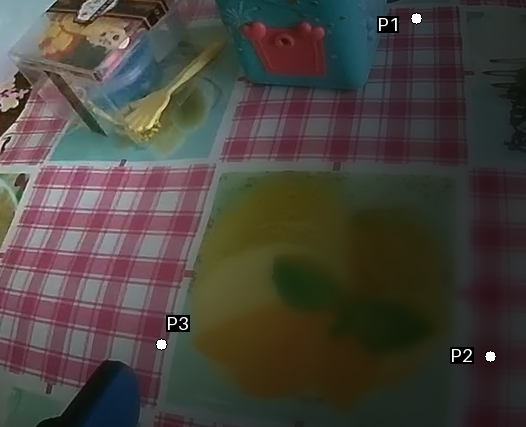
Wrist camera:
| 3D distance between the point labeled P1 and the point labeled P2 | 20.1 centimetres |
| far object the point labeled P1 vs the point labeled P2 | the point labeled P1 |
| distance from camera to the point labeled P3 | 20.9 centimetres |
